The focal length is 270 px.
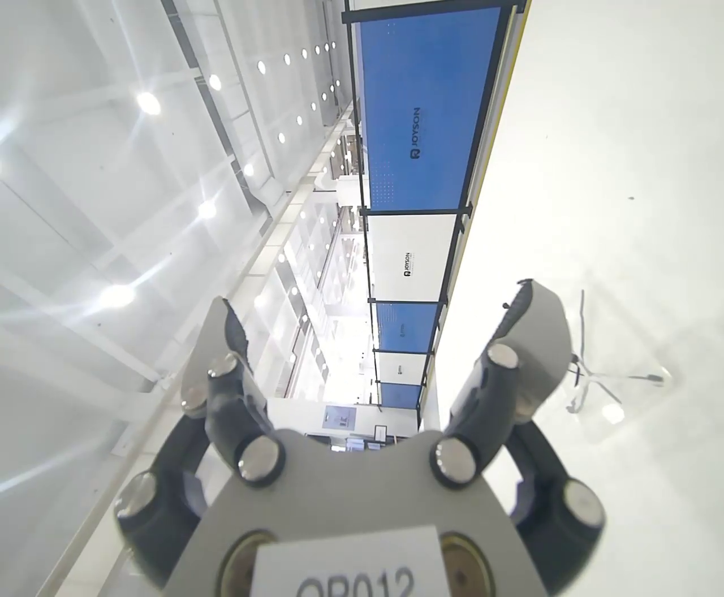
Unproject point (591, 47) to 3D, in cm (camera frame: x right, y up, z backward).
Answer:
(17.5, 18.4, -19.5)

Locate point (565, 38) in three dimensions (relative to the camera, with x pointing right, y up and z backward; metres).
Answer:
(0.178, 0.220, -0.225)

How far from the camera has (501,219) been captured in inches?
14.16

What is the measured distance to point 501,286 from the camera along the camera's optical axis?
1.173 ft

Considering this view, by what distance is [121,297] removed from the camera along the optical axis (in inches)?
163.77

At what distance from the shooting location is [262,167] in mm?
6985

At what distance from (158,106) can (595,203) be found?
6.374 m

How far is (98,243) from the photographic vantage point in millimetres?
3800

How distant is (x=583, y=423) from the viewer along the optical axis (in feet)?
0.661

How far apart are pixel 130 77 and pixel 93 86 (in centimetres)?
63.5

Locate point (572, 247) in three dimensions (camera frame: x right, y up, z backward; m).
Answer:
(0.178, 0.032, -0.219)

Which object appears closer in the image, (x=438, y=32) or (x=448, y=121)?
(x=438, y=32)

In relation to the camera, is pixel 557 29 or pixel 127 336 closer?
pixel 557 29

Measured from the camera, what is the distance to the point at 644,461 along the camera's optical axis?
15.0cm

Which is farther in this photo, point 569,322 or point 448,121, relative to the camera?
point 448,121

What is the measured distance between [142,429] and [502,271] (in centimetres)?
642.5

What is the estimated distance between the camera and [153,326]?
4709mm

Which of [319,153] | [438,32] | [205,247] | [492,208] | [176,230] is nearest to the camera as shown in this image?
[492,208]

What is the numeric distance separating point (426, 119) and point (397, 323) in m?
2.601

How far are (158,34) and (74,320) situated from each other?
190.38 inches

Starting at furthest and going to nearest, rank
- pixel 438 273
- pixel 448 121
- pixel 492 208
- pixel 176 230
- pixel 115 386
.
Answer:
pixel 176 230 → pixel 115 386 → pixel 438 273 → pixel 448 121 → pixel 492 208

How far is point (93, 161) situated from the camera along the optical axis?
3.611 metres

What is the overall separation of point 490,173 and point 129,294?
5.718 m
